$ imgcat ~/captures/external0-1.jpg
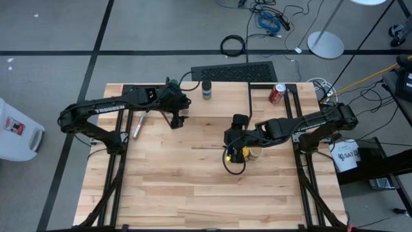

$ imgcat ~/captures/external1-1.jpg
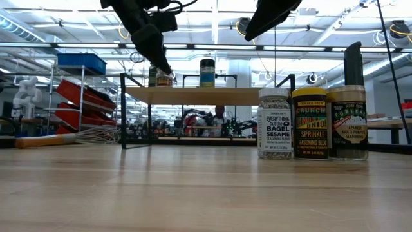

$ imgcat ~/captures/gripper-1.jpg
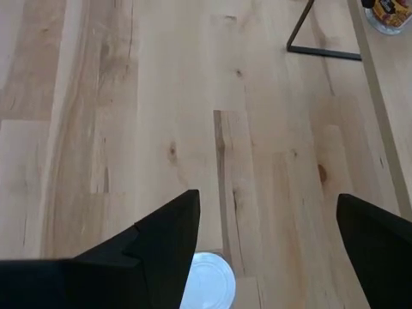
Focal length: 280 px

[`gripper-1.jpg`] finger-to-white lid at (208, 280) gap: 0.106 m.
